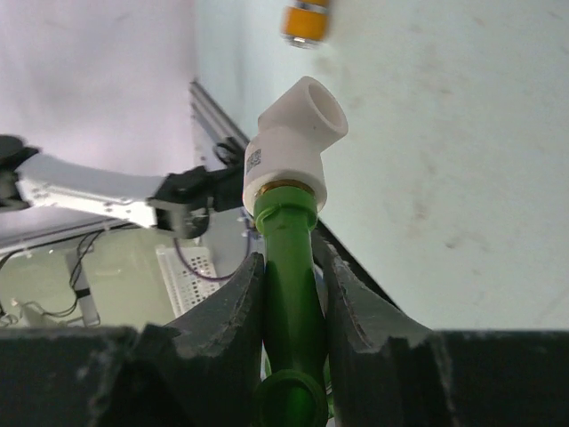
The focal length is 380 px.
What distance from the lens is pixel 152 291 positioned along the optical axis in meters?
1.17

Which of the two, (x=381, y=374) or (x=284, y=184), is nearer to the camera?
(x=381, y=374)

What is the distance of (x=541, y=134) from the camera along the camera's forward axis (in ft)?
0.69

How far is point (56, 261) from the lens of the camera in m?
0.85

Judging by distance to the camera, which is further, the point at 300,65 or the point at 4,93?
the point at 4,93

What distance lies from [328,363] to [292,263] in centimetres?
3.6

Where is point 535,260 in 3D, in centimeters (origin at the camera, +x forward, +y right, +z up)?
(22.9, 15.4, -2.9)

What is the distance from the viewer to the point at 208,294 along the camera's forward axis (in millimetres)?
956

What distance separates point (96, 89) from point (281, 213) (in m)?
0.69

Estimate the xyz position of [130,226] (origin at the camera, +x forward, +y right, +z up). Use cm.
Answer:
(92.1, -36.7, -3.1)

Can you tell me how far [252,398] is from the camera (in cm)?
10.1

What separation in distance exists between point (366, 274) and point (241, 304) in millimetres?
316

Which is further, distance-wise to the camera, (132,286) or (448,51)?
(132,286)

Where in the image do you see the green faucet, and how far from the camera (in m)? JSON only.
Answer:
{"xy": [290, 240], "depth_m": 0.144}

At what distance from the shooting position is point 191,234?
539mm

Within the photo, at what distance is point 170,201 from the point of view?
0.51 metres

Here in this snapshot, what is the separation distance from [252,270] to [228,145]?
52.3cm

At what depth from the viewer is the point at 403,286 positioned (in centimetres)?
34.7
